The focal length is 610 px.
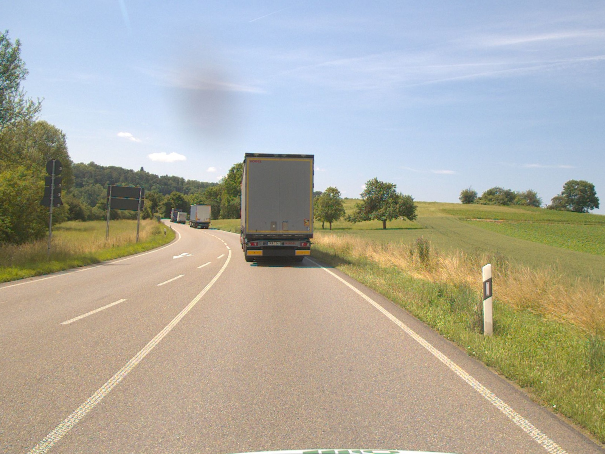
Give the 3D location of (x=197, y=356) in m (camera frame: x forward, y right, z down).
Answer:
(7.29, -1.24, 1.46)

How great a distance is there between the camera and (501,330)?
8.44 meters

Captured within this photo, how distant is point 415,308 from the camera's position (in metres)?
11.1

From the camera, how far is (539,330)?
26.1ft

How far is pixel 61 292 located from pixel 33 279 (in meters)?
3.80

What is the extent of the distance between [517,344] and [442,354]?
3.03ft

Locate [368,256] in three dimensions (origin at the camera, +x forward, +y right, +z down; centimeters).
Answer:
(2533, 272, 116)

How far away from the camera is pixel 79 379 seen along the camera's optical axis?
20.2ft

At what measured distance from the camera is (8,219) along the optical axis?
109 ft

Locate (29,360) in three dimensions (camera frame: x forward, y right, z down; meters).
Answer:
(6.95, -3.07, 1.43)

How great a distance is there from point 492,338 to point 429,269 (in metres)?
9.28

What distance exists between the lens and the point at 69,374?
624cm

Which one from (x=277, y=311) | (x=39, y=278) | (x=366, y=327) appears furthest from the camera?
(x=39, y=278)

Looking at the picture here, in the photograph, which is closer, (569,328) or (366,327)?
(569,328)

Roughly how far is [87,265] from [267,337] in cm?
1592

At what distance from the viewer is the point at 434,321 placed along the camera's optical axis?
959cm

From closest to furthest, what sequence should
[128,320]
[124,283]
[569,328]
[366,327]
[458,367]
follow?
[458,367]
[569,328]
[366,327]
[128,320]
[124,283]

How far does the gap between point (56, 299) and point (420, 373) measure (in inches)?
342

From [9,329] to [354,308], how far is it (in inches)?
225

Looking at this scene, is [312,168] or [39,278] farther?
[312,168]

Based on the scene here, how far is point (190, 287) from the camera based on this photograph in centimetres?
1497

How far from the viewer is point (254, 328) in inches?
362

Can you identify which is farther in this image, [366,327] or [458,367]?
[366,327]
